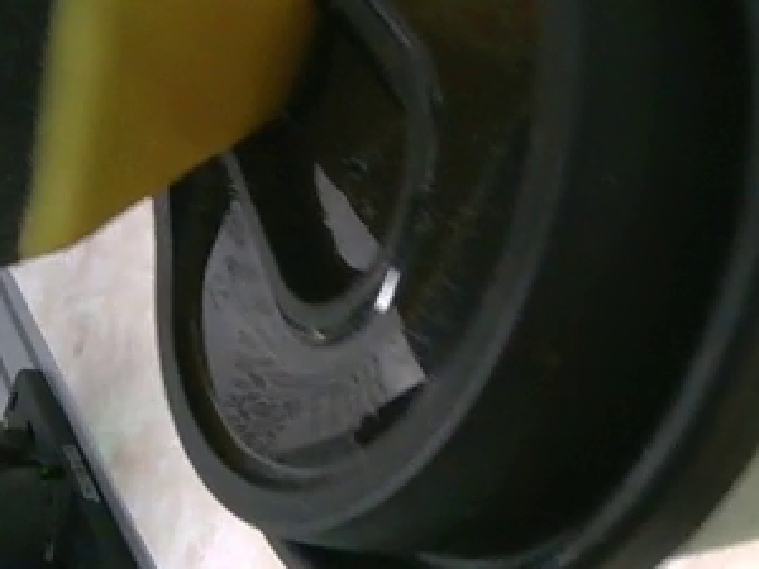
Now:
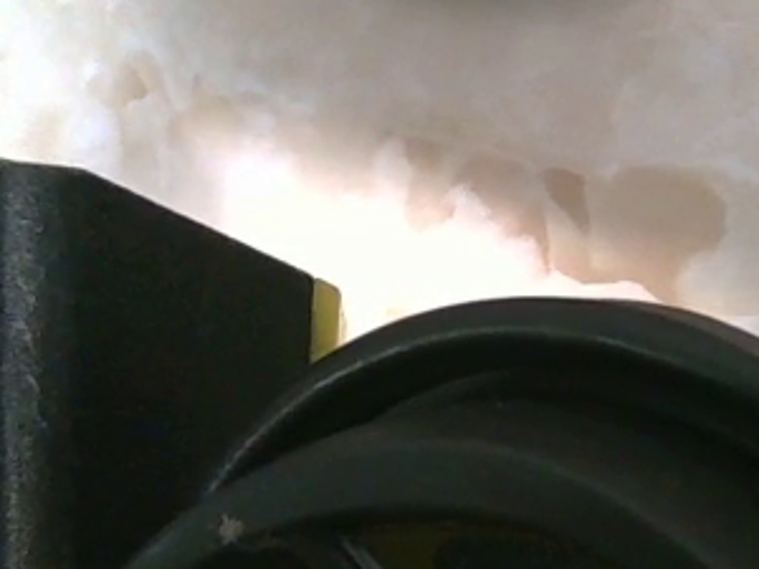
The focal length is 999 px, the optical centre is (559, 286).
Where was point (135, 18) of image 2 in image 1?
out of view
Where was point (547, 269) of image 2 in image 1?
out of view
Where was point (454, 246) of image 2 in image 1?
out of view
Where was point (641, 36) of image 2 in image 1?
out of view
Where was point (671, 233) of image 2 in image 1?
out of view
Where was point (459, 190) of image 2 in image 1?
out of view
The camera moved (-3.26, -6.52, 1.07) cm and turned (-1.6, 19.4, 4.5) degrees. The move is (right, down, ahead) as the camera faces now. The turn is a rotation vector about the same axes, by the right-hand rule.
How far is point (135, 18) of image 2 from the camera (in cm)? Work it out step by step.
Match in image 1: out of view, so can't triangulate
Depth ≈ 26.4 cm
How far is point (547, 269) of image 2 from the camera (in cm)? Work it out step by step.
Match in image 1: out of view, so can't triangulate
Depth ≈ 20.3 cm
